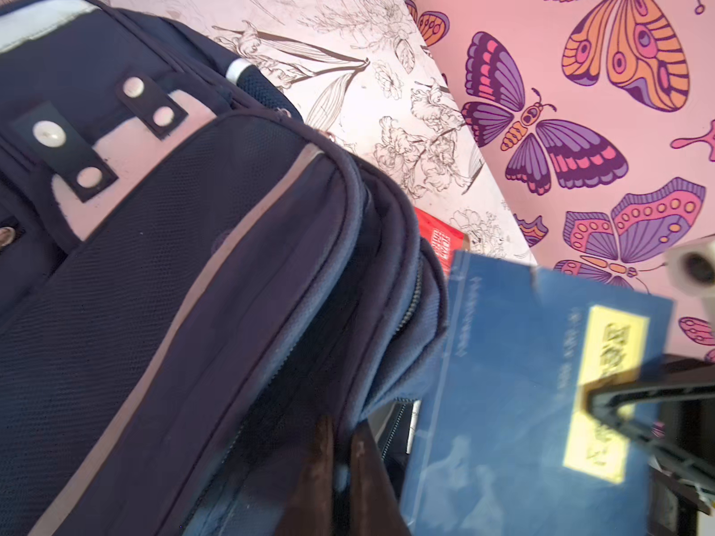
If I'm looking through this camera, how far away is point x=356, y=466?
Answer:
It's about 0.072 meters away.
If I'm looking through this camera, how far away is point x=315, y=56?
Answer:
It's about 0.413 meters away.
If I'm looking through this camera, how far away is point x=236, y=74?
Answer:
It's about 0.280 meters away.
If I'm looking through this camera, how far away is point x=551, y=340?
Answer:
It's about 0.188 meters away.
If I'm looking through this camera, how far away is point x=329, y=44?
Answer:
It's about 0.432 meters away.
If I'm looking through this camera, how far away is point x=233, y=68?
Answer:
It's about 0.279 meters away.
